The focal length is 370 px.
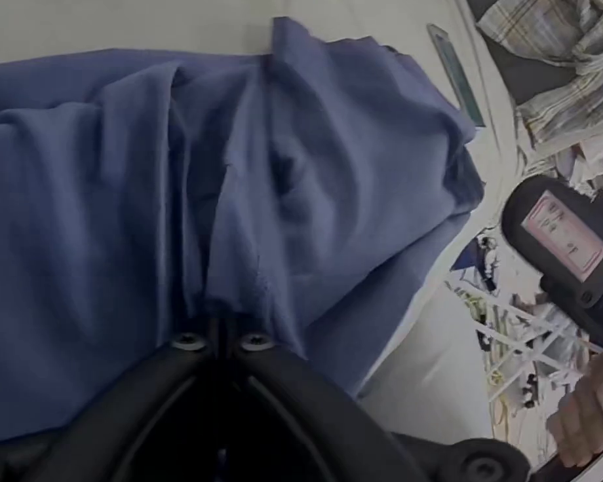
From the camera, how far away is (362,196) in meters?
0.169

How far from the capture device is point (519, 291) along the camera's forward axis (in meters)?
2.237

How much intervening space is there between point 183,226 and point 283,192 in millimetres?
48

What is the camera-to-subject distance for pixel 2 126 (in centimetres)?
8.5

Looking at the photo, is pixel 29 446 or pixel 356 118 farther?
pixel 356 118

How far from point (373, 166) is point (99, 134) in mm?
131

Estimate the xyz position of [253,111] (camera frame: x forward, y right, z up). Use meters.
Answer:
(0.153, -0.020, 0.056)

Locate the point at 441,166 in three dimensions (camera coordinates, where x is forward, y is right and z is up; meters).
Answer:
(0.220, 0.087, 0.042)

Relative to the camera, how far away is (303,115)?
16.8 centimetres

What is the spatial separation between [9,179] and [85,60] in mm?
57

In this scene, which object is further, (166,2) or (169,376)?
(166,2)

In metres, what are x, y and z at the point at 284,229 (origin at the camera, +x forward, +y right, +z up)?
(0.148, -0.007, 0.004)

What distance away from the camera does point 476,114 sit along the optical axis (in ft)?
1.640

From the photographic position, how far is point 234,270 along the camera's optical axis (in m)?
0.121

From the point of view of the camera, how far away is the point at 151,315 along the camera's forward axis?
0.116 m

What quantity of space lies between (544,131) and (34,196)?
0.806 meters

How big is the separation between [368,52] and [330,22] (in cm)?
7.3

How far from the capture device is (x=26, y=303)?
0.093m

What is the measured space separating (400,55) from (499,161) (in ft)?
1.230

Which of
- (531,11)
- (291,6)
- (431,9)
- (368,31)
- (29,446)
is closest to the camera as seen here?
(29,446)

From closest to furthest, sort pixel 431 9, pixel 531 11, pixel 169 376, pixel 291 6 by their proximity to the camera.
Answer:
pixel 169 376 < pixel 291 6 < pixel 431 9 < pixel 531 11

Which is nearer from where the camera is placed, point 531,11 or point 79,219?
point 79,219

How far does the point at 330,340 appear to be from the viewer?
162mm
